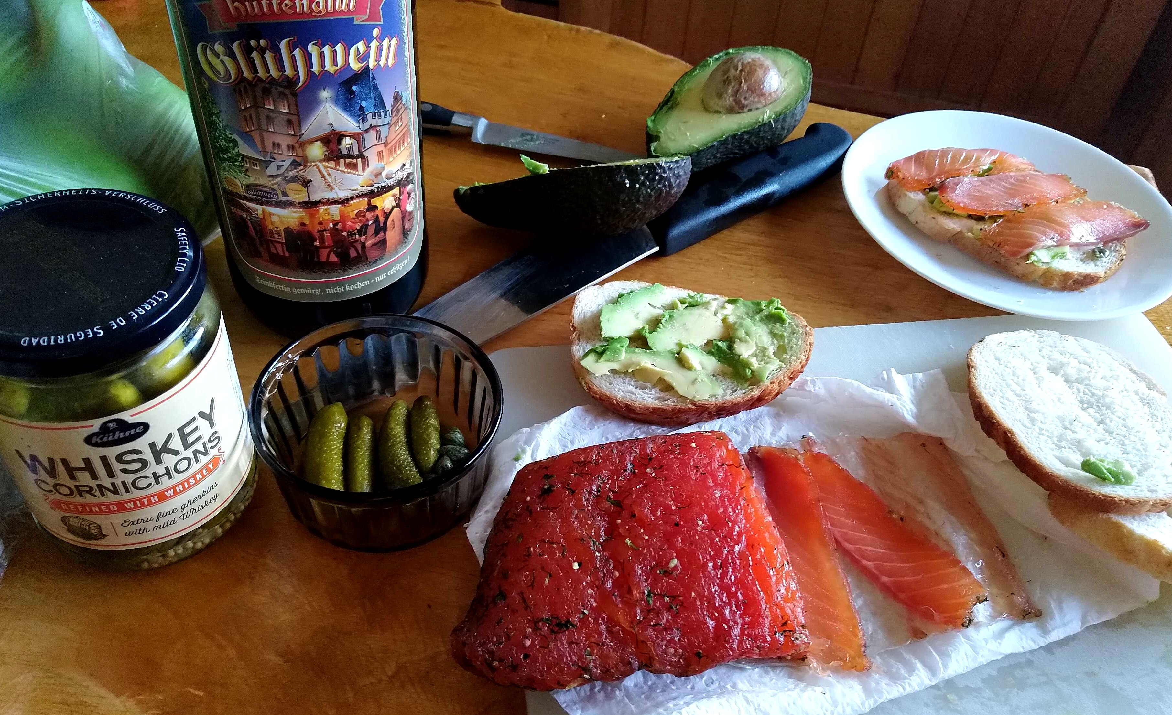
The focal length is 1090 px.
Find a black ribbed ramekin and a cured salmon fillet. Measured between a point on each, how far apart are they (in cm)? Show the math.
Black ribbed ramekin: at (359, 385), depth ≈ 41.8 cm
Cured salmon fillet: at (631, 569), depth ≈ 33.5 cm
Gap in the image plane ≈ 11.5 cm
Depth gap = 41.8 − 33.5 = 8.3 cm
Straight-line distance = √(gap in the image plane² + depth gap²) = √(11.5² + 8.3²) = 14.2 cm
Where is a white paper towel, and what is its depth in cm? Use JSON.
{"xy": [899, 666], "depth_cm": 35.5}
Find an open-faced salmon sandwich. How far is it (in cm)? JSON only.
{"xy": [1013, 216], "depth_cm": 50.8}
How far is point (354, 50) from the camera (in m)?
0.355
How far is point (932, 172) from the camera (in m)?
0.527
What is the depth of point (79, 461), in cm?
31.3
